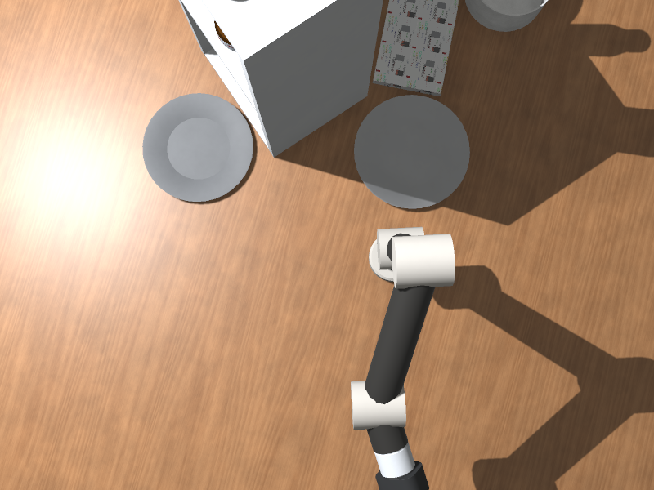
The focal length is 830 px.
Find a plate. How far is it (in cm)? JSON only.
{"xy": [411, 151], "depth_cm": 169.6}
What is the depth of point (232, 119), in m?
1.70
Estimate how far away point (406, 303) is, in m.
1.17
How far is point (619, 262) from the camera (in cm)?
167.6
